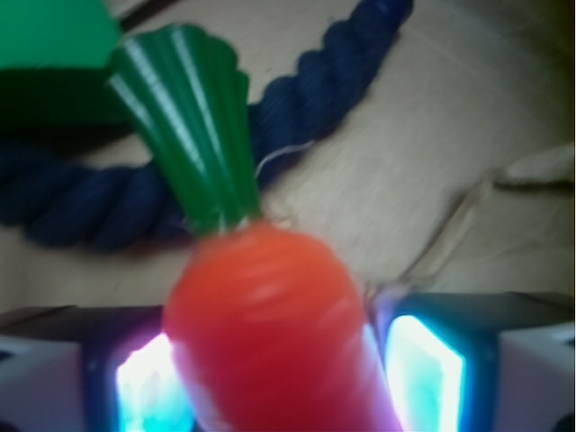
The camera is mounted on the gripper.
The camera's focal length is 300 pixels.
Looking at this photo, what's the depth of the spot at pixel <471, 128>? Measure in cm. 7.2 centimetres
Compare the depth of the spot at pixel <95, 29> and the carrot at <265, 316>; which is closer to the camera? The carrot at <265, 316>
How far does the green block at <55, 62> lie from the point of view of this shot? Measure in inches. 1.9 inches
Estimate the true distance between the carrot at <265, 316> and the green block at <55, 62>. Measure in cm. 5.7 centimetres
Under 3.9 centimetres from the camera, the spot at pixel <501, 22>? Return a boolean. False
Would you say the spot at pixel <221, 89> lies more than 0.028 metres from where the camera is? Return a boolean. True
